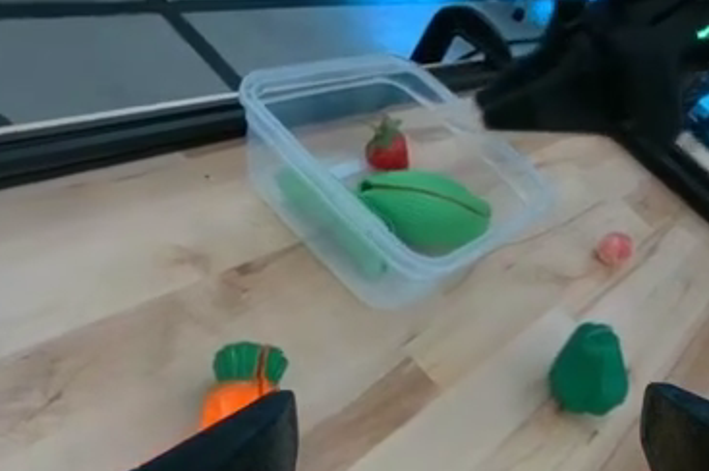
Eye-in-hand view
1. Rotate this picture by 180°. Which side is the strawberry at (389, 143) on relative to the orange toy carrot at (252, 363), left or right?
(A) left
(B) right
A
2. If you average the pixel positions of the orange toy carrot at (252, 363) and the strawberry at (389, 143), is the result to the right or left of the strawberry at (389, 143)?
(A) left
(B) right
A
